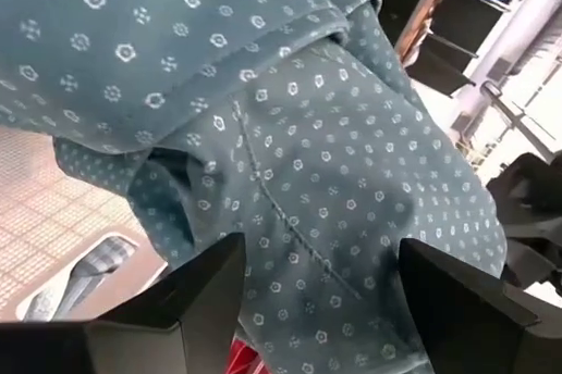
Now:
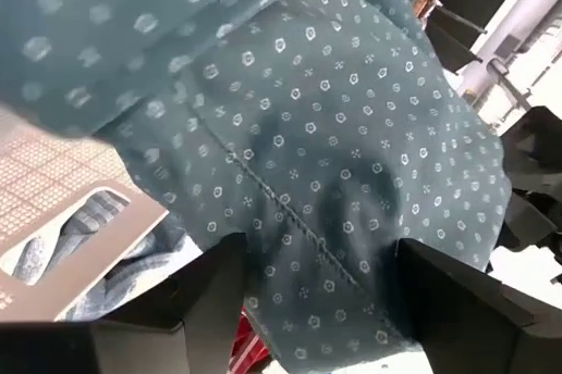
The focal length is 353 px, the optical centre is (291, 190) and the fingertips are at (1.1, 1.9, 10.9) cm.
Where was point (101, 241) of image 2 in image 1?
[112, 287]
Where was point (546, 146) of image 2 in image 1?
[537, 193]
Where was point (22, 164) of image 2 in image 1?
[37, 213]
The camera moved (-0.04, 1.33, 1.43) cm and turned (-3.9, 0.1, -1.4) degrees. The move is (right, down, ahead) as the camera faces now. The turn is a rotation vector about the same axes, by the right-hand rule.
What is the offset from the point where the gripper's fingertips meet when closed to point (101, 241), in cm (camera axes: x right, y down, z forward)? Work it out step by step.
In image 1: (112, 287)
Lens distortion: small
Without the rotation = (112, 287) rotated by (3.9, -0.1, 1.4) degrees = (112, 257)
Disparity in y = 257 − 241 = 16 px
Pixels from centre = 257 − 190 = 67 px
Depth = (focal length × move down − pixels from centre × move ahead) ÷ disparity = (353 × 1.33 − 67 × 1.43) ÷ 16 = (469.49 − 95.81) ÷ 16 = 373.68 ÷ 16 = 23.4 cm
Right of the camera ≈ -12.8 cm
Down from the camera ≈ 3.4 cm
Offset = (right, down, depth) − fingertips = (-12.8, 3.4, 23.4) − (1.1, 1.9, 10.9) = (-13.9, 1.5, 12.5) cm
Between the fingers? no
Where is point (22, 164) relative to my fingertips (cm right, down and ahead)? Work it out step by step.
In image 1: (37, 213)
Lens distortion: small
Without the rotation = (37, 213) rotated by (3.9, -0.1, 1.4) degrees = (36, 183)
Disparity in y = 183 − 164 = 19 px
Pixels from centre = 183 − 190 = -7 px
Depth = (focal length × move down − pixels from centre × move ahead) ÷ disparity = (353 × 1.33 − (-7) × 1.43) ÷ 19 = (469.49 − (-10.01)) ÷ 19 = 479.5 ÷ 19 = 25.2 cm
Right of the camera ≈ -19.5 cm
Down from the camera ≈ -1.9 cm
Offset = (right, down, depth) − fingertips = (-19.5, -1.9, 25.2) − (1.1, 1.9, 10.9) = (-20.6, -3.8, 14.3) cm
Between the fingers? no
